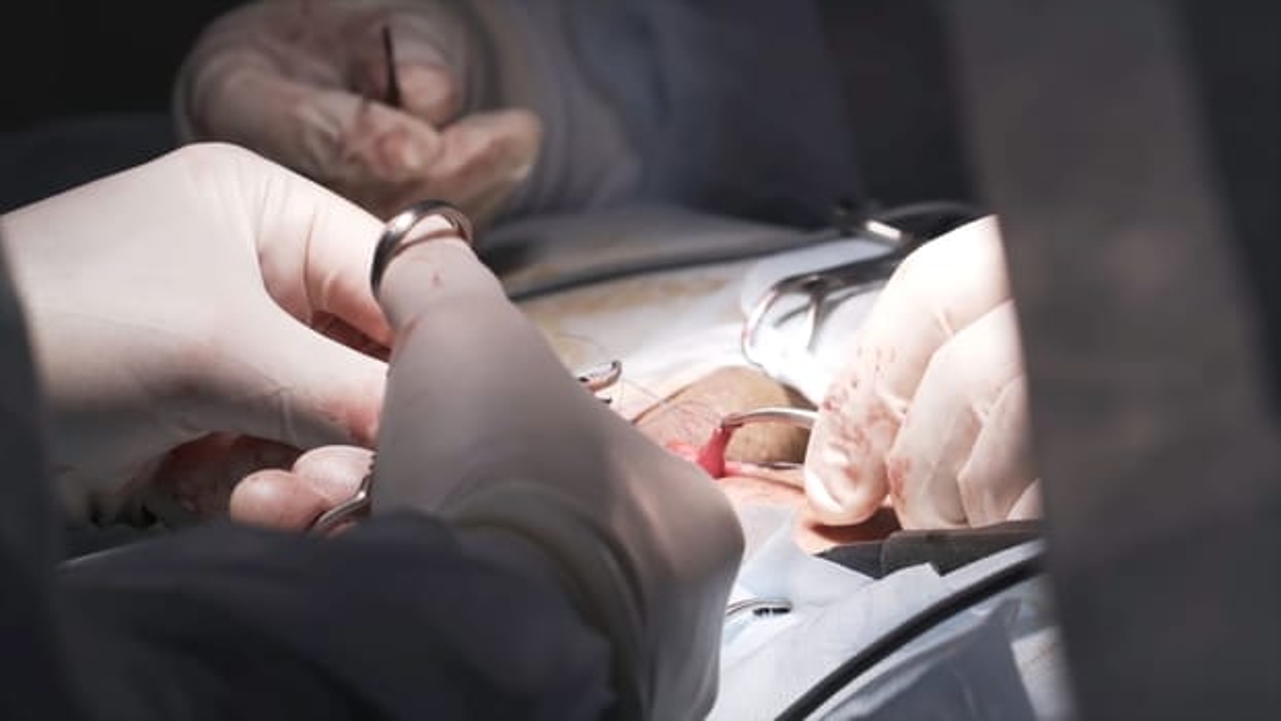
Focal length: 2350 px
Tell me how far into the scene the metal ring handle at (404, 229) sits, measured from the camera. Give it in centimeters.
61.3 cm

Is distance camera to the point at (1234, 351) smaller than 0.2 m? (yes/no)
No

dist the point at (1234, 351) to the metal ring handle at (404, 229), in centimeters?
28.2 cm

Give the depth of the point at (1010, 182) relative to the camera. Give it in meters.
0.389 m

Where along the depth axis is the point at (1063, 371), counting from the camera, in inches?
15.2 in

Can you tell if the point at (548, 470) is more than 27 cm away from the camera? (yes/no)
Yes

